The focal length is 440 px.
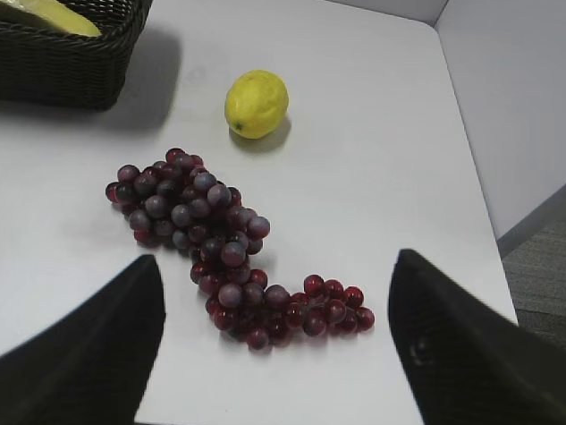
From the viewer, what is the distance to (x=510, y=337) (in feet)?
0.26

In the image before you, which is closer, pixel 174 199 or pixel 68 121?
pixel 174 199

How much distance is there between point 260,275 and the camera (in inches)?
12.21

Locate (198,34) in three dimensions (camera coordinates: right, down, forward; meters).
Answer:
(-0.101, -0.214, 0.522)

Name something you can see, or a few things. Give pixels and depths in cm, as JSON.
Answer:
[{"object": "lemon", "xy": [257, 105], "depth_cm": 39.5}, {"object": "grapes", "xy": [220, 244], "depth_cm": 31.2}, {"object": "basket", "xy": [63, 61], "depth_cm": 35.8}]

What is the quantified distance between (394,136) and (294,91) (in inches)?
4.78

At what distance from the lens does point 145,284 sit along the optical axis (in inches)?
4.09

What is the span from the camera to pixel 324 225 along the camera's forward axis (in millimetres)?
384

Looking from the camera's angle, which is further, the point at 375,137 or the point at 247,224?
the point at 375,137

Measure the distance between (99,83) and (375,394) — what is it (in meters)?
0.34

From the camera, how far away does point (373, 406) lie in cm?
30.6

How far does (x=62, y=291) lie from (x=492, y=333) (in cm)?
31.2

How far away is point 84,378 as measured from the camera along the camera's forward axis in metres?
0.07

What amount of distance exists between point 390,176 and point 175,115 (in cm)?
22.1

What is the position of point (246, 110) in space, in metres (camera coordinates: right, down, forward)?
(-0.033, -0.093, 0.395)

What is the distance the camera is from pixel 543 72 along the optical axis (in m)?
0.39

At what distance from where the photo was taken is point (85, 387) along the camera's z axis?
0.07 m

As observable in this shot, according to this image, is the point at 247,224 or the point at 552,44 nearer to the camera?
the point at 247,224
